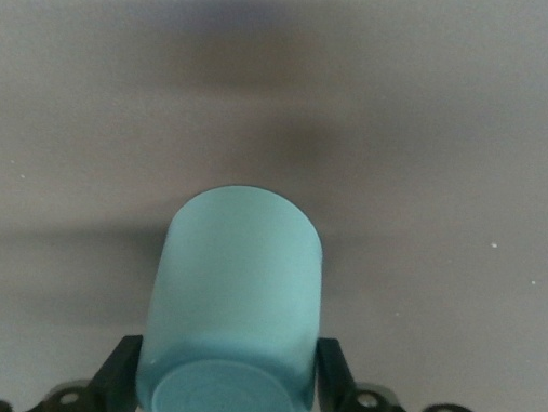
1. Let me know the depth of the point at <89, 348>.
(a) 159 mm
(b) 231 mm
b
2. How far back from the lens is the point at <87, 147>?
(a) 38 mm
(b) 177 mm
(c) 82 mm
b
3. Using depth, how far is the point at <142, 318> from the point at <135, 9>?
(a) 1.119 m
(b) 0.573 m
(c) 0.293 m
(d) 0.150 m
d
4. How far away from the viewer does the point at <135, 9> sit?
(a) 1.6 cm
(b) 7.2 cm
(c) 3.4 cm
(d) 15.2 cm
d
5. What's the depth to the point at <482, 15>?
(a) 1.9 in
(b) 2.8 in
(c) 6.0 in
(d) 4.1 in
c
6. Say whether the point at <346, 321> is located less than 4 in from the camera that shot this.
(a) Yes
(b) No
b
